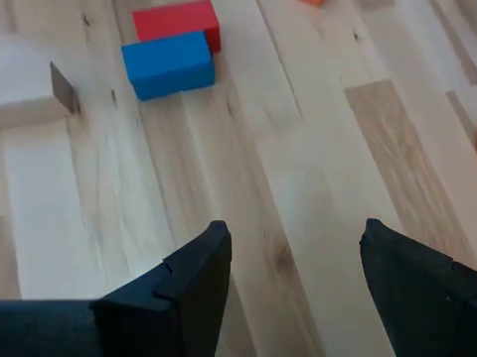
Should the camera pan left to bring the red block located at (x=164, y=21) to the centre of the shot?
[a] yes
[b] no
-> a
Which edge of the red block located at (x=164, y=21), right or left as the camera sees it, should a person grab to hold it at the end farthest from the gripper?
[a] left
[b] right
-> a
